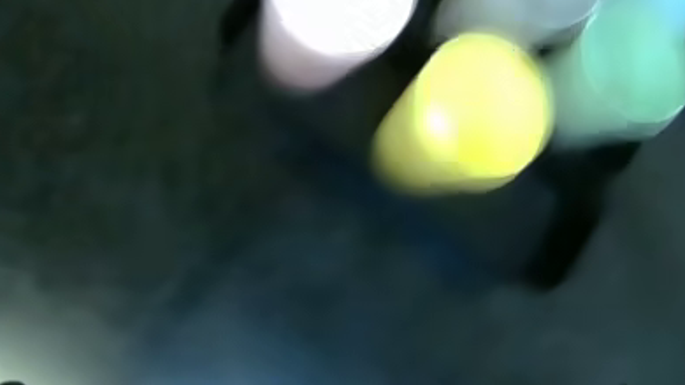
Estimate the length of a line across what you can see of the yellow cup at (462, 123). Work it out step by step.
Actual size: about 7.3 cm
Edges: (411, 81), (521, 171)
Size in pixels = sqrt((521 - 411)^2 + (171 - 81)^2) = 142 px
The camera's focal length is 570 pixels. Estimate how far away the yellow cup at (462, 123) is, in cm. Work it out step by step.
Distance from the camera = focal length * actual size / size in pixels = 570 * 7.3 / 142 = 29.3 cm
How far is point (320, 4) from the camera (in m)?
0.273
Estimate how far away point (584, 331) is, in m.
0.414
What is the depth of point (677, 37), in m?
0.350
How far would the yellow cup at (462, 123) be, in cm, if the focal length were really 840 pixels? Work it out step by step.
Distance from the camera = focal length * actual size / size in pixels = 840 * 7.3 / 142 = 43.2 cm
